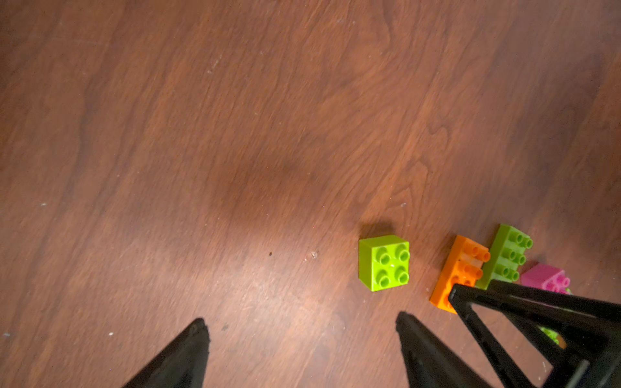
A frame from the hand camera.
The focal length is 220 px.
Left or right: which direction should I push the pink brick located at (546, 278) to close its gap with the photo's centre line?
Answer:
left
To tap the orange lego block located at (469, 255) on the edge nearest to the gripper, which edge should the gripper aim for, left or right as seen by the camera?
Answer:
left
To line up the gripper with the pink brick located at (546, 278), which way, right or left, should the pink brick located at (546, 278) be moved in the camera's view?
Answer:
left
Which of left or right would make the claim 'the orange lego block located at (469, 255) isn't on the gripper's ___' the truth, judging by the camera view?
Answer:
left
